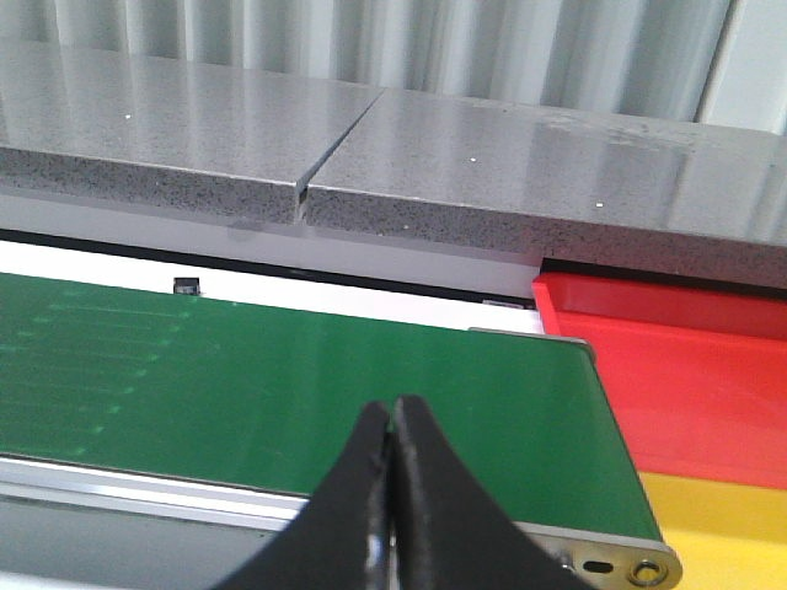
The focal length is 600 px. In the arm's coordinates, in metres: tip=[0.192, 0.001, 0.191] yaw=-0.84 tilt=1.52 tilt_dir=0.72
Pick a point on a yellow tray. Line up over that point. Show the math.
Yellow tray: pixel (726, 529)
Going straight down, the gripper lands: below the picture
Error right in the picture ≈ 0.192 m
Error up in the picture ≈ 0.158 m
Picture right, in the arm's axes = (cos(yaw), sin(yaw)) = (cos(-0.84), sin(-0.84)) = (0.667, -0.745)
Picture up, in the arm's axes = (-sin(yaw), cos(yaw)) = (0.745, 0.667)
Move = error right × picture right + error up × picture up = 0.192 × (0.667, -0.745) + 0.158 × (0.745, 0.667) = (0.246, -0.038) m
Target = tip + move = (0.192, 0.001) + (0.246, -0.038) = (0.438, -0.037) m
Length of the move = √(0.246² + (-0.038)²) = 0.249 m
Lined up before moving (within 0.02 m)? 0.249 ≥ 0.02, so no
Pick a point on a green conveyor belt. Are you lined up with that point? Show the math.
Green conveyor belt: pixel (181, 386)
Going straight down, the gripper lands: below the picture
Error right in the picture ≈ -0.102 m
Error up in the picture ≈ 0.162 m
Picture right, in the arm's axes = (cos(yaw), sin(yaw)) = (cos(-0.84), sin(-0.84)) = (0.667, -0.745)
Picture up, in the arm's axes = (-sin(yaw), cos(yaw)) = (0.745, 0.667)
Move = error right × picture right + error up × picture up = -0.102 × (0.667, -0.745) + 0.162 × (0.745, 0.667) = (0.053, 0.184) m
Target = tip + move = (0.192, 0.001) + (0.053, 0.184) = (0.245, 0.185) m
Length of the move = √(0.053² + 0.184²) = 0.191 m
Lined up (within 0.02 m)? 0.191 ≥ 0.02, so no
